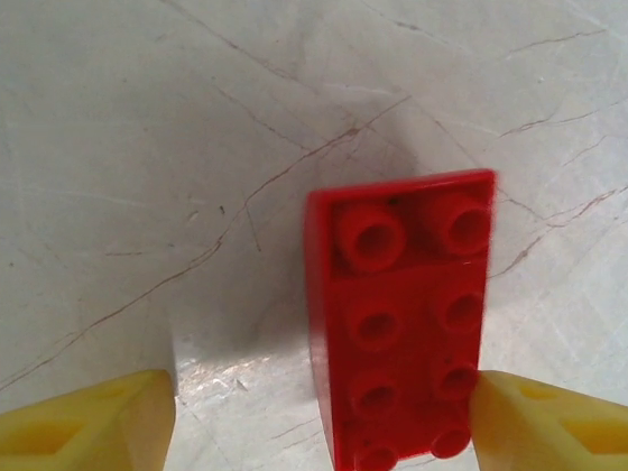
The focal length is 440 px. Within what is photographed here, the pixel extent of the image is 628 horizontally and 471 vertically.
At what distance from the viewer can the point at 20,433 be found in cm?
6.9

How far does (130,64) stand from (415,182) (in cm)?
5.5

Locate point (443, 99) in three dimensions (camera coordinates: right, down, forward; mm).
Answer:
(28, -29, 93)

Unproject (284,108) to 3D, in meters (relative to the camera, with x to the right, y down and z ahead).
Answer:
(-0.006, -0.025, 0.087)

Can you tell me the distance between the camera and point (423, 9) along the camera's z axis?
87 millimetres

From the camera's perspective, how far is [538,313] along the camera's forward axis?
0.376ft

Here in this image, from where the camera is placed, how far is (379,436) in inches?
3.44

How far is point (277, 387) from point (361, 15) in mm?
83

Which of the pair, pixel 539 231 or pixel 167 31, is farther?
pixel 539 231

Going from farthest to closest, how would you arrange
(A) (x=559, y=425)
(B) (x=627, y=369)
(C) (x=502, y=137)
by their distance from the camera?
(B) (x=627, y=369) → (C) (x=502, y=137) → (A) (x=559, y=425)

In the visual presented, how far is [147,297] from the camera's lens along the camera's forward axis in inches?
3.60

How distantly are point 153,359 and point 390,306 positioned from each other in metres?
0.05

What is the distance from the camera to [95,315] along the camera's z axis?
0.09m

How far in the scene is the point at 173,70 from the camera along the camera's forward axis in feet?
0.26

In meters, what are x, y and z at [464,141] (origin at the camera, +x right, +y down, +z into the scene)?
(0.033, -0.021, 0.097)

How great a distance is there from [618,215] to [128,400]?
120 mm

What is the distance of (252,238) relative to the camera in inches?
3.64

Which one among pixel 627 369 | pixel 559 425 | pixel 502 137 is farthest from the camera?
pixel 627 369

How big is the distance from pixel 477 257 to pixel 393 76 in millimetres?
40

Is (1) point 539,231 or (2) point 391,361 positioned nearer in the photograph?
(2) point 391,361

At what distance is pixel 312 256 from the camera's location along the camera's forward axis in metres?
0.08

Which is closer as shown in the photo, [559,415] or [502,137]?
[559,415]
